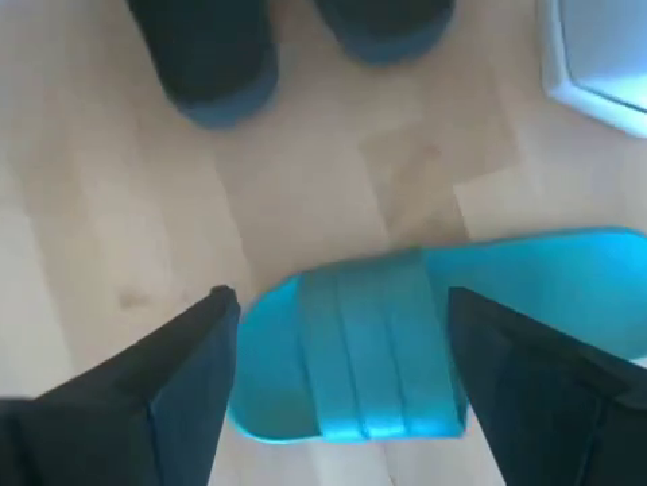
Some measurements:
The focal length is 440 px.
From the viewpoint of this photo, the spot at (38, 97) is 30.2 cm away.
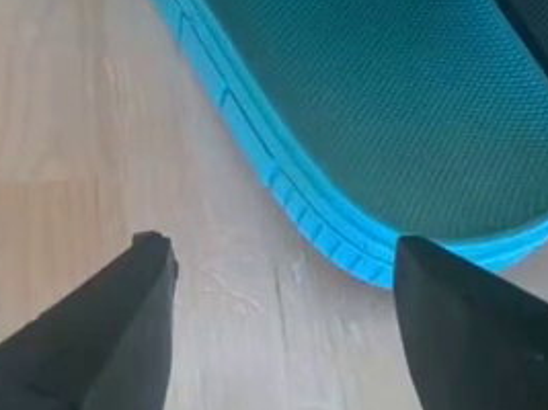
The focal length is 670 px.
From the viewpoint of this photo, the spot at (542, 400) is 6.8 cm away.
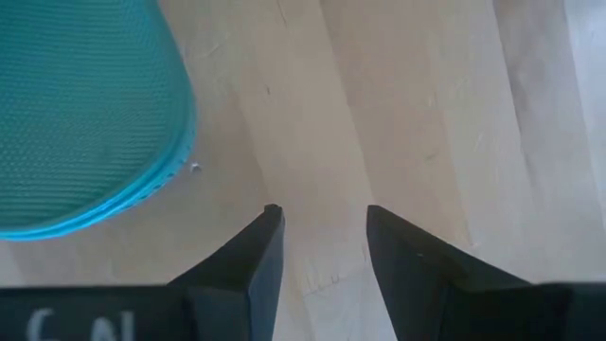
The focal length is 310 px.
From the viewpoint of this photo, the spot at (283, 124) is 14.2 cm away.
